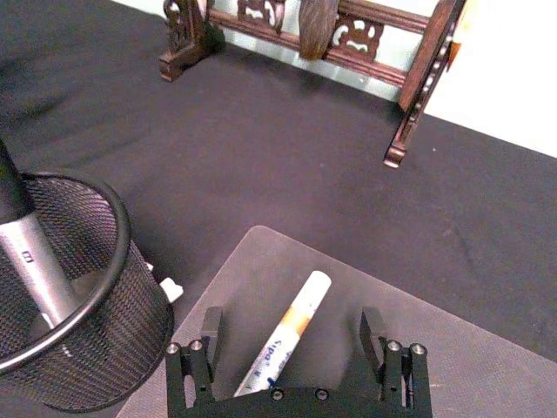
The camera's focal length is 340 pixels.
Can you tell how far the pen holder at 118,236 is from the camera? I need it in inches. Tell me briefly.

Around 5.2in.

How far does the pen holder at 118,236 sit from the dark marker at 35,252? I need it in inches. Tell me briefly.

1.8in or so.

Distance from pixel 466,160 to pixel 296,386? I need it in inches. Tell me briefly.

9.9in

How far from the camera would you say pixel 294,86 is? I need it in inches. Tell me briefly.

14.8in, roughly.

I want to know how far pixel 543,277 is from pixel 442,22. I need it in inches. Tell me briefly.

About 7.8in apart.

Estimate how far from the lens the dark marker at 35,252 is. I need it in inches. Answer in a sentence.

I'd say 5.7in.

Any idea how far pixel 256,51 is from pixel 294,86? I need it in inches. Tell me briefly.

About 3.3in apart.

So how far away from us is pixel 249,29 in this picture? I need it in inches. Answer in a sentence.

That's 13.1in.

